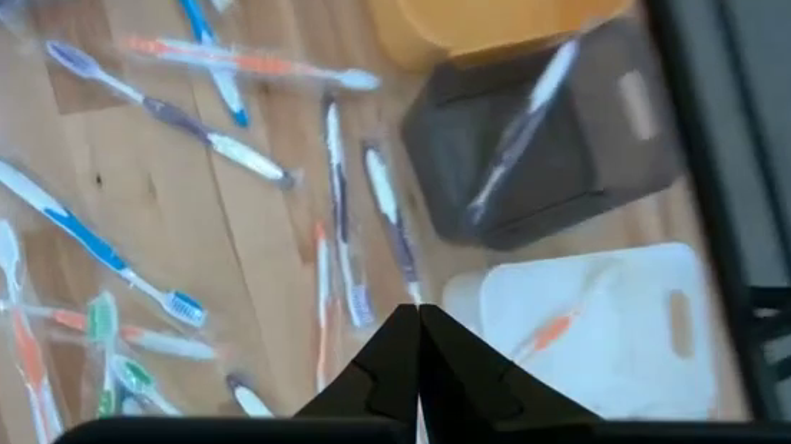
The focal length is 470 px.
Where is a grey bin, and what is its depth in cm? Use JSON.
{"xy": [545, 142], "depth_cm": 42.7}
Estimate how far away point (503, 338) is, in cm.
39.9
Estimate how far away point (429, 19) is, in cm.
39.8
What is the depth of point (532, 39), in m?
0.366
